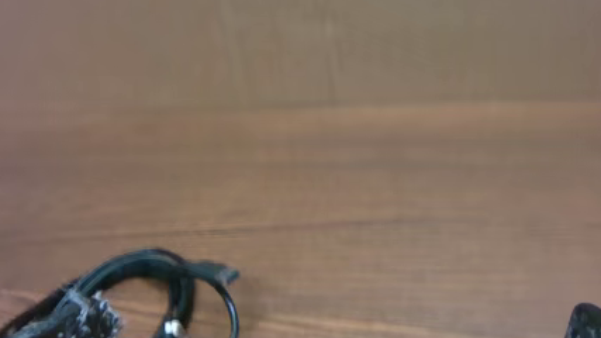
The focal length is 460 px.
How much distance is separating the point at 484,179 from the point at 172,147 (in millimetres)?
396

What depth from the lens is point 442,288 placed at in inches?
12.71

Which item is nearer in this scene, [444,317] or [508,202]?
[444,317]

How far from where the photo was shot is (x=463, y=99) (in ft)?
1.941

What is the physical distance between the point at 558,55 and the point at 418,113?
18.3 centimetres

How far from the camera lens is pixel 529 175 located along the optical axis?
0.420 metres

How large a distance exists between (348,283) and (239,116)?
38.2 centimetres

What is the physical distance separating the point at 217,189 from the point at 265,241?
11.7 cm

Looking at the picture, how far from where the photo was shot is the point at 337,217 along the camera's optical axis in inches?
16.54

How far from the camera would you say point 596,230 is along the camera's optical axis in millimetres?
341

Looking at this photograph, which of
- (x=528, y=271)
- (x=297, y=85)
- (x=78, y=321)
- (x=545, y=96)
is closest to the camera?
(x=78, y=321)

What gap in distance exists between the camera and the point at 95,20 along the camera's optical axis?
70.1 centimetres

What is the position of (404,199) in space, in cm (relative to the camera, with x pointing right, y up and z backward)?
(9.9, -2.8, -42.5)

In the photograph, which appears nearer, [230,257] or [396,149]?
[230,257]

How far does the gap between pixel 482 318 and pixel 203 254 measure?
23.5cm

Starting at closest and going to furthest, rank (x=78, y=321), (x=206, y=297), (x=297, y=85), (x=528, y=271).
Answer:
(x=78, y=321) → (x=528, y=271) → (x=206, y=297) → (x=297, y=85)

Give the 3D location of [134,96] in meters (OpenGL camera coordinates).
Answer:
(-0.262, 0.116, -0.751)

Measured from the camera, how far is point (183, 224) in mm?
454

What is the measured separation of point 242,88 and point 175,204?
255 millimetres

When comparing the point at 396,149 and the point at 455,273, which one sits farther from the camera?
the point at 396,149

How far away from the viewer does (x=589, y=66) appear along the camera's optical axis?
20.62 inches

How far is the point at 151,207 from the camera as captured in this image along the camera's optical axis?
0.491 metres

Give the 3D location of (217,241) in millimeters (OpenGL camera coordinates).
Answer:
(-73, -65, -422)
